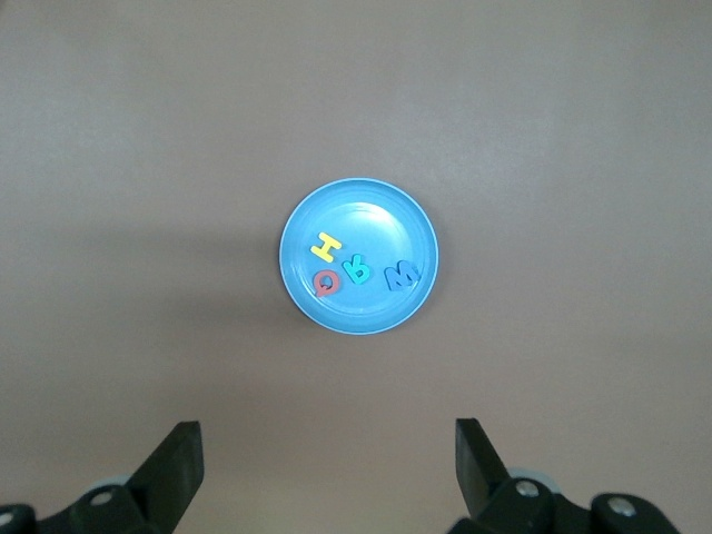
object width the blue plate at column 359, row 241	198 millimeters
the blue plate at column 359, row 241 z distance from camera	554 millimeters
